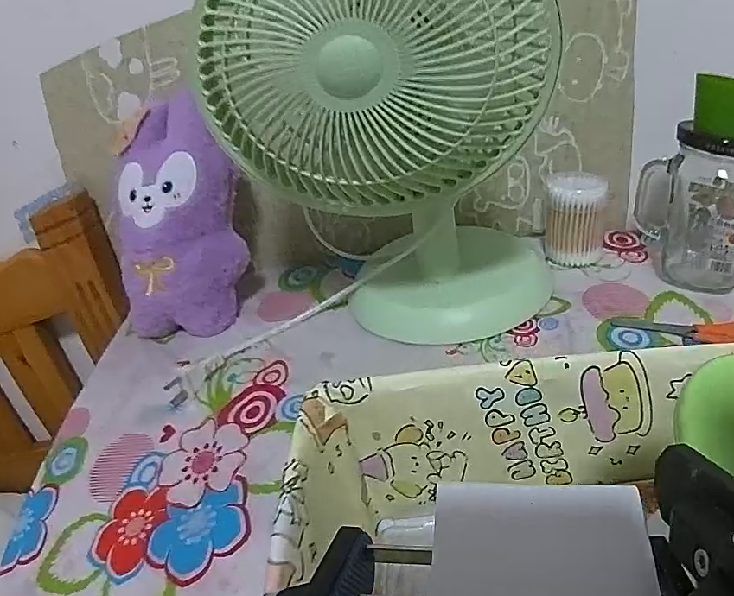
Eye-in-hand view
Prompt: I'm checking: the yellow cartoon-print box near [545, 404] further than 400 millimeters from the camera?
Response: No.

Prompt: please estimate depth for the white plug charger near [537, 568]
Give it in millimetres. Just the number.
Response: 85

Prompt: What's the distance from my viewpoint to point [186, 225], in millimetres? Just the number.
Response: 445

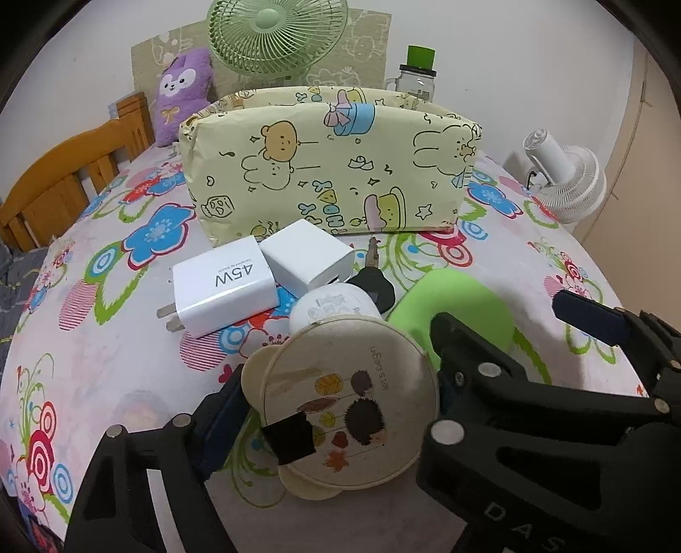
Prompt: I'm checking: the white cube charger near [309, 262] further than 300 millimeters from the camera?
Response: No.

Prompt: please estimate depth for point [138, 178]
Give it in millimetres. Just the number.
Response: 285

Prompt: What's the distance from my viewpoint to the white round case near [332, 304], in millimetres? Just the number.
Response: 122

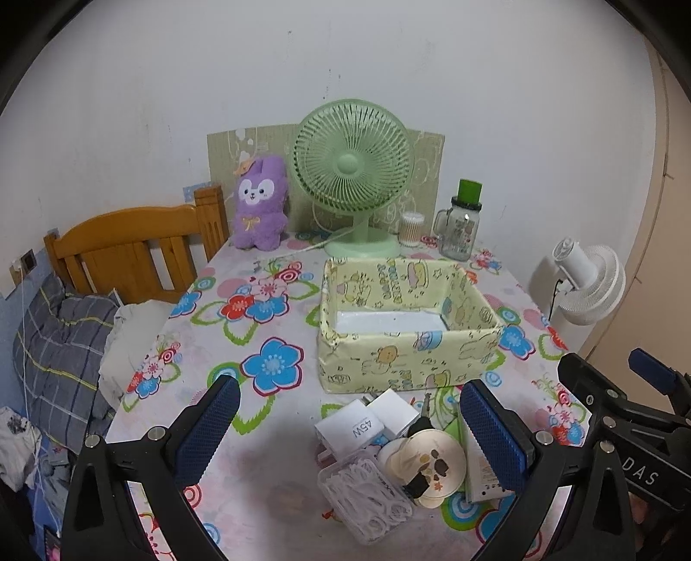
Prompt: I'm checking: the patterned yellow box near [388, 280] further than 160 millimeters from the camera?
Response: Yes.

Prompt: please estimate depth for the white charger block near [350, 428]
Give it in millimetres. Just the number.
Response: 239

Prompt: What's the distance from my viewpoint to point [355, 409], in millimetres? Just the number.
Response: 258

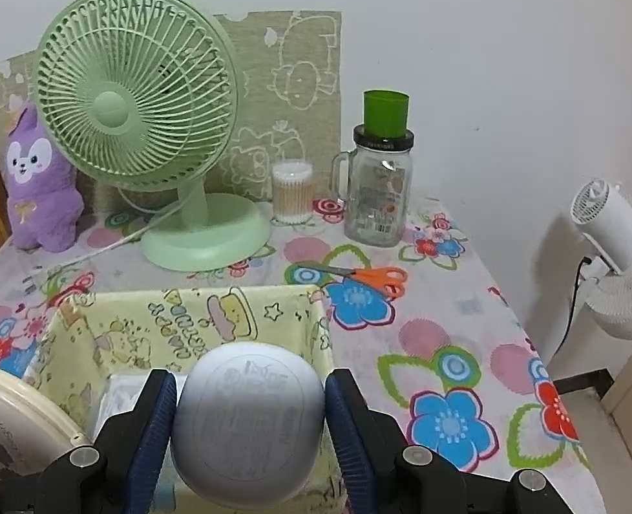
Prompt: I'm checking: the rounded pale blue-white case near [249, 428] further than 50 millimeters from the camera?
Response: Yes.

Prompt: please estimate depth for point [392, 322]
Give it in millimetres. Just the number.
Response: 393

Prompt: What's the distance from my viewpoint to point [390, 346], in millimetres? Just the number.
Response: 366

